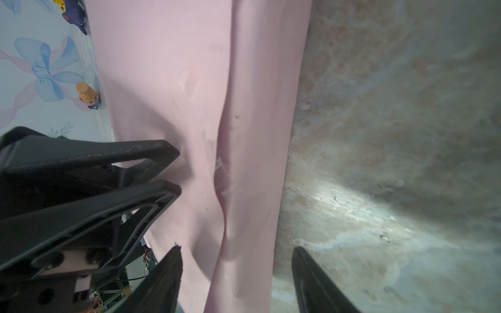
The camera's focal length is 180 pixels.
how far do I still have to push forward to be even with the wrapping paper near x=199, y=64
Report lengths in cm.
0.8 centimeters

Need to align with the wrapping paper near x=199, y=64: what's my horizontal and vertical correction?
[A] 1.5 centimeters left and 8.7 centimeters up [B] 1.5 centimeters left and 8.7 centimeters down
A

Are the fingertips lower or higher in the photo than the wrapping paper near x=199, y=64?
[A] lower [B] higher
A

